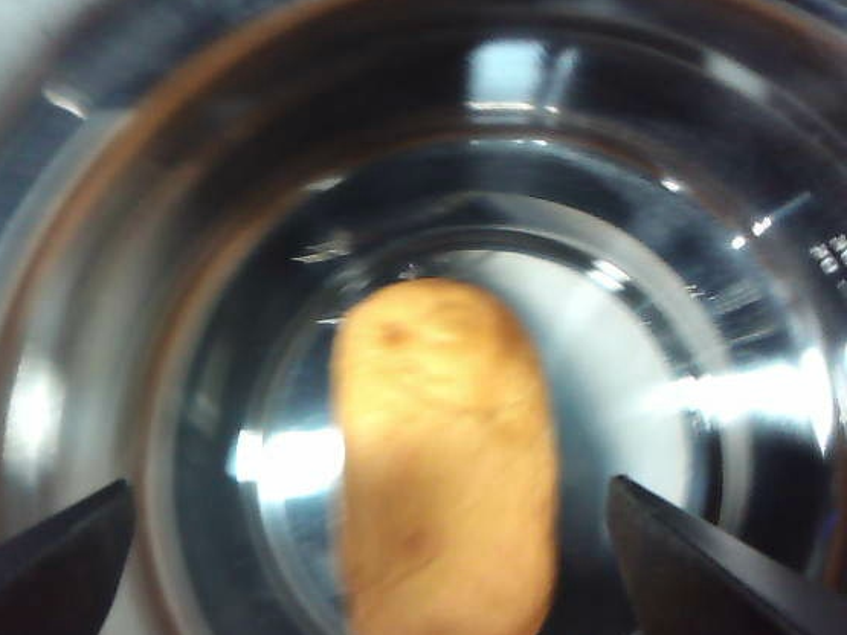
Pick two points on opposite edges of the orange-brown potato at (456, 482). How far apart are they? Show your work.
Actual span ≈ 4.7 cm
Edge pixels: (339, 485), (558, 480)
Span in the image = √((558 − 339)² + (485 − 480)²) = 219 px
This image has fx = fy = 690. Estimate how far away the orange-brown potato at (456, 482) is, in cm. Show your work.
Distance = focal length × actual span / span in the image = 690 × 4.7 / 219 = 14.8 cm
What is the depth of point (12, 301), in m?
0.14
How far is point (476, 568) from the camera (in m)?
0.14
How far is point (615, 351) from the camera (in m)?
0.20
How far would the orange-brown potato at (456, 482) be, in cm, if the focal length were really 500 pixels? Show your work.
Distance = focal length × actual span / span in the image = 500 × 4.7 / 219 = 10.7 cm
